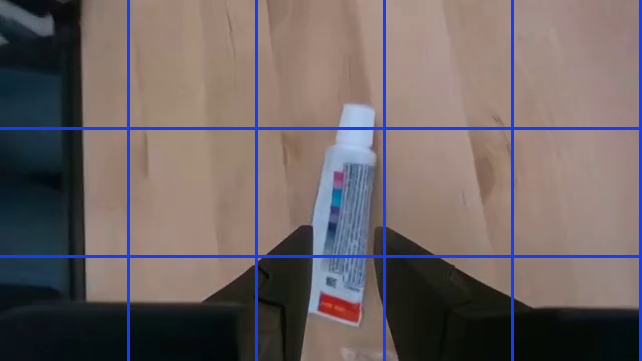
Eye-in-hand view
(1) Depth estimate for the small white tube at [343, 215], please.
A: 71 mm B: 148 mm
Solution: B
